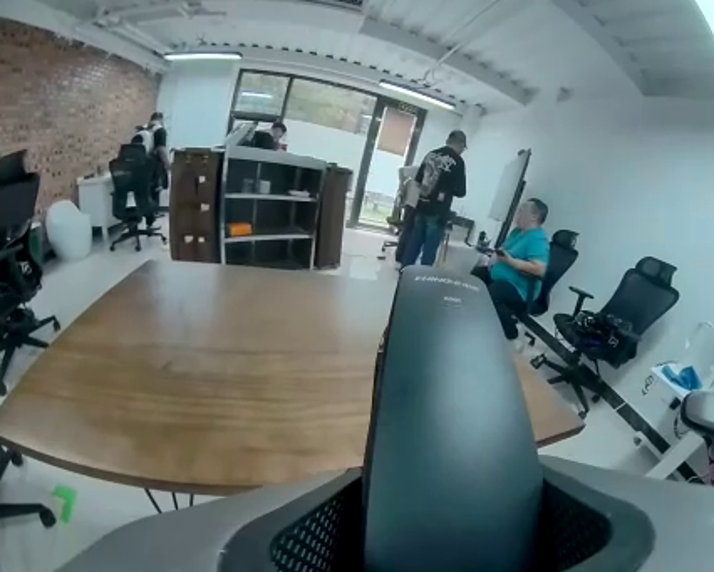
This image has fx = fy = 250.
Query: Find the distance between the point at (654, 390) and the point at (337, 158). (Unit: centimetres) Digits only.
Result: 507.3
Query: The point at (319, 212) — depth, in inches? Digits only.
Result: 78.5
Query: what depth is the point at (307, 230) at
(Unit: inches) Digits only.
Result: 82.9
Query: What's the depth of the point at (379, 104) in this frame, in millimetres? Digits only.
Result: 4015
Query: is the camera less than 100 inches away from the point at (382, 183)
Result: No.
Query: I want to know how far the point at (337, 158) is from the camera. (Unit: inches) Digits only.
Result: 169.7
